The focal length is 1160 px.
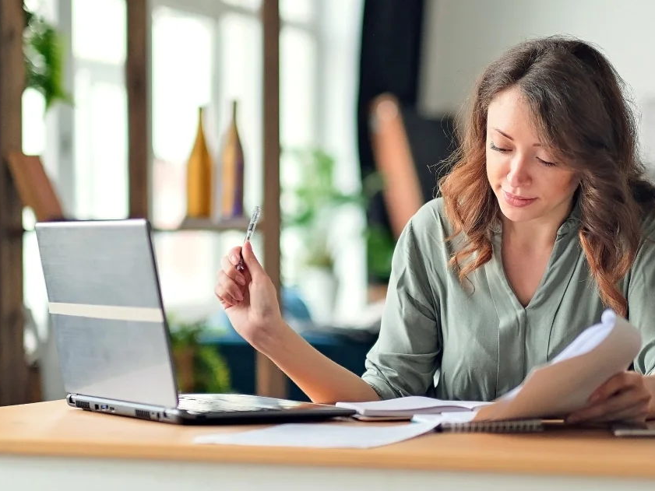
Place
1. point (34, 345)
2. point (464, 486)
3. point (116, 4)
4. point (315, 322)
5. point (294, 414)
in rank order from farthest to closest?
1. point (315, 322)
2. point (116, 4)
3. point (34, 345)
4. point (294, 414)
5. point (464, 486)

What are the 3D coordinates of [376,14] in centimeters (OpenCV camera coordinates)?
(27, -129, 644)

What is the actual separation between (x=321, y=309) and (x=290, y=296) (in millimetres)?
463

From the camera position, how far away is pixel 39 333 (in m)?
3.22

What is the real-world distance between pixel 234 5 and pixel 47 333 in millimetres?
2525

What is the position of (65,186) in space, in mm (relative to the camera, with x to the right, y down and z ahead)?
(-959, -216, 4229)

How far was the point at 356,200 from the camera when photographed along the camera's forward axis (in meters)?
5.95

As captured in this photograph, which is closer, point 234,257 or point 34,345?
point 234,257

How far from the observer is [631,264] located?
5.62ft

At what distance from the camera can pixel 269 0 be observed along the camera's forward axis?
11.0ft

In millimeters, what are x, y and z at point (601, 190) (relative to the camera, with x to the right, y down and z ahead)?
(407, -82, 1717)

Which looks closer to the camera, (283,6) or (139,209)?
(139,209)

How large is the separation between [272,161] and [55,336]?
1901mm

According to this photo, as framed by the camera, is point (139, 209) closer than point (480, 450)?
No

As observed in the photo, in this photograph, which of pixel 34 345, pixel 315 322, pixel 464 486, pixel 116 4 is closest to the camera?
pixel 464 486

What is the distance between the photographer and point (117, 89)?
4.60 metres

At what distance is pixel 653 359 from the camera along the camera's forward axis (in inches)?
64.7

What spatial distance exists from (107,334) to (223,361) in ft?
9.04

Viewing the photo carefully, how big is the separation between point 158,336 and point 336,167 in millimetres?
5276

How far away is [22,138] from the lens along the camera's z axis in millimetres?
3138

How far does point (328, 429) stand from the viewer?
1309 millimetres

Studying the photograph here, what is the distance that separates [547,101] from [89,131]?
3.04 meters

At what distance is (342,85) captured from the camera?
6554 mm
